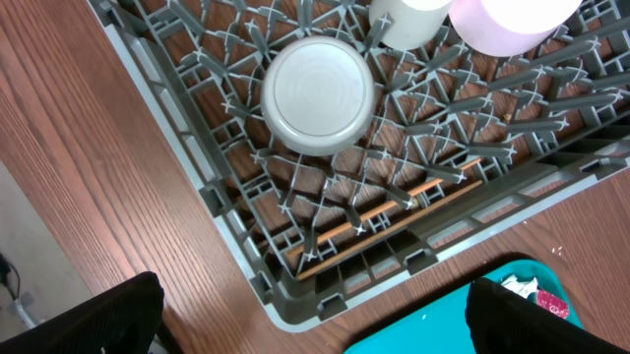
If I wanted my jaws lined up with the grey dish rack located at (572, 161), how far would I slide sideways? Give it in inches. Approximately 10.4in right.
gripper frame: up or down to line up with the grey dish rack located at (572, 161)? Move the gripper down.
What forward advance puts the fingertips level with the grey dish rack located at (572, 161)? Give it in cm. 23.1cm.
